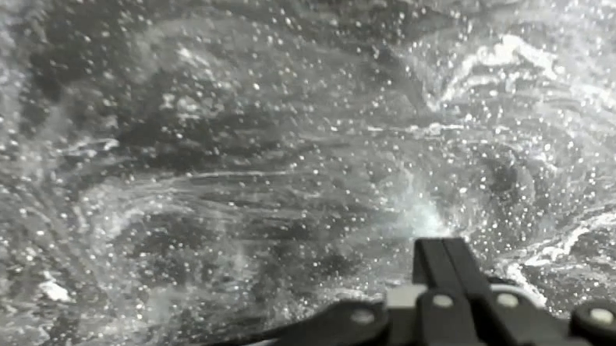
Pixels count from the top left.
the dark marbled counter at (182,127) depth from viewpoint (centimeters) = 22.3
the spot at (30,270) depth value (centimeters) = 26.1
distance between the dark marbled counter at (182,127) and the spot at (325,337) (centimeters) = 13.4
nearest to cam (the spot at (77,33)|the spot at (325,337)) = spot at (325,337)
